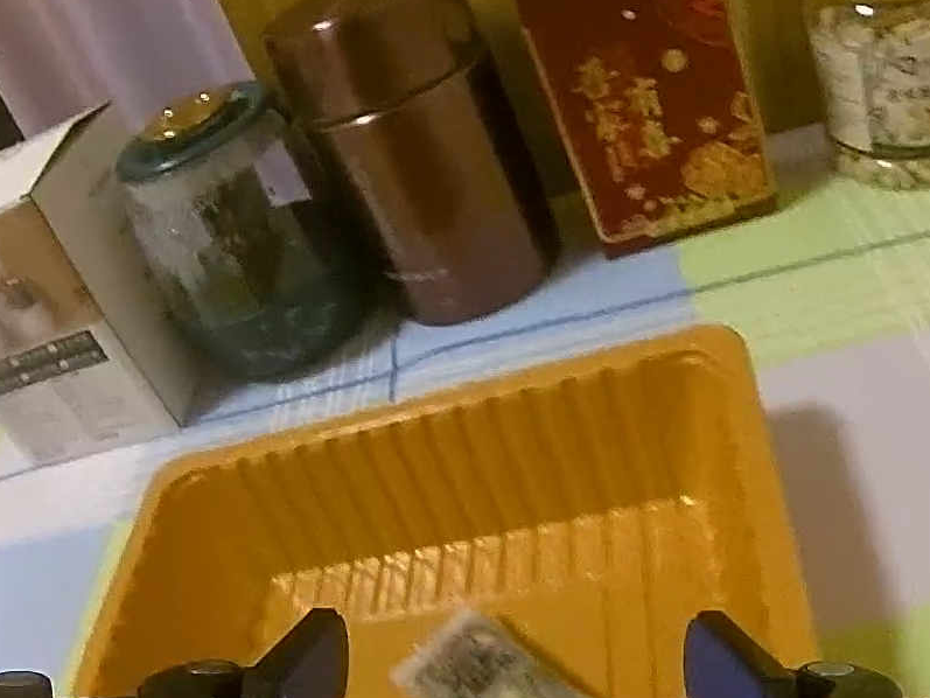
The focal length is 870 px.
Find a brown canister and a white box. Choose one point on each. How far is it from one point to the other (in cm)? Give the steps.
Brown canister: pixel (385, 61), depth ≈ 40.7 cm
White box: pixel (22, 272), depth ≈ 43.3 cm
Difference in the image plane ≈ 23.6 cm
Depth difference = 43.3 - 40.7 = 2.6 cm
Total distance = √(difference in the image plane² + depth difference²) = √(23.6² + 2.6²) = 23.7 cm
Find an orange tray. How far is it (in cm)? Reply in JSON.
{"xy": [599, 498], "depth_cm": 36.0}
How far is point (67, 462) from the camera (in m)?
0.53
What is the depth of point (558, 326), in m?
0.47
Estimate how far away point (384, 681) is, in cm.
34.0
